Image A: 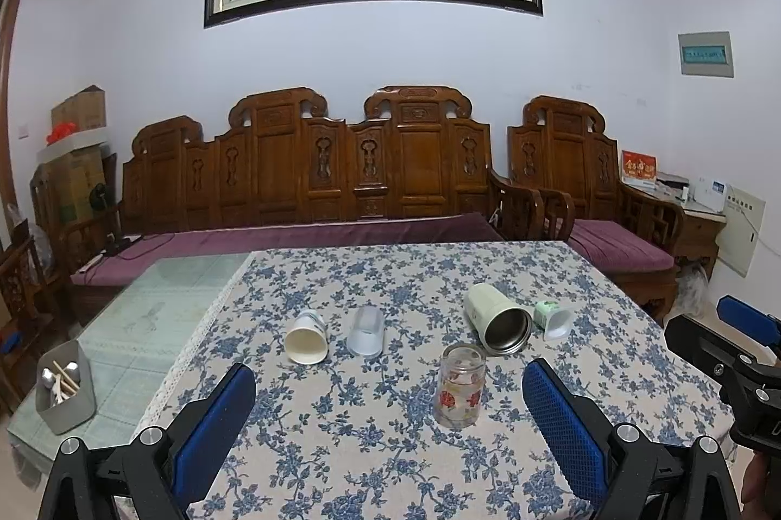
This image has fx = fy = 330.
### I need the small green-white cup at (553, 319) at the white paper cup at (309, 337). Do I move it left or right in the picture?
left

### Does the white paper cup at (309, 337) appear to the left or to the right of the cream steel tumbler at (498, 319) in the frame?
left

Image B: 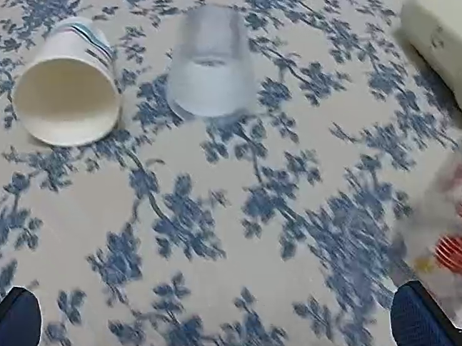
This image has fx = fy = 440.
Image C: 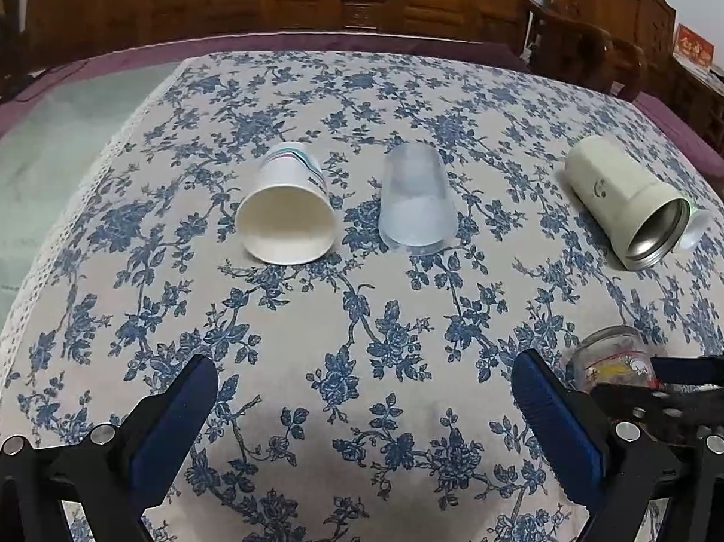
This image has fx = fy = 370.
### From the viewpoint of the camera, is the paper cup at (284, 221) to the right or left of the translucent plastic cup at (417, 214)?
left

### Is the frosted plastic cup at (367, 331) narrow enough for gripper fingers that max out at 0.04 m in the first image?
no

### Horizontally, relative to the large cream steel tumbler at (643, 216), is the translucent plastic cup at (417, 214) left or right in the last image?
left

